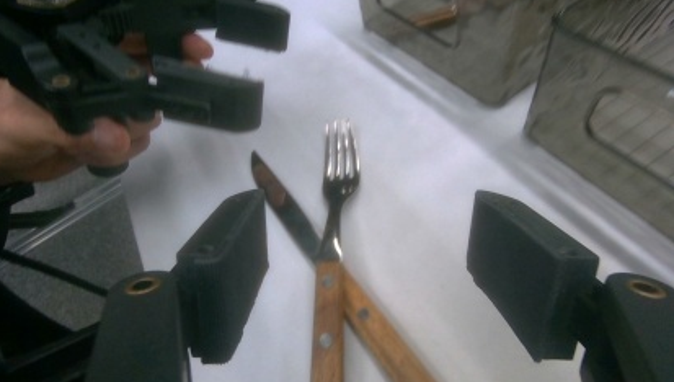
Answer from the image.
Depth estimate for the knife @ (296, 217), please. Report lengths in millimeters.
217 mm.
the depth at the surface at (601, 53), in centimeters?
14.3 cm.
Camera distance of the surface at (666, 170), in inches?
7.3 in.
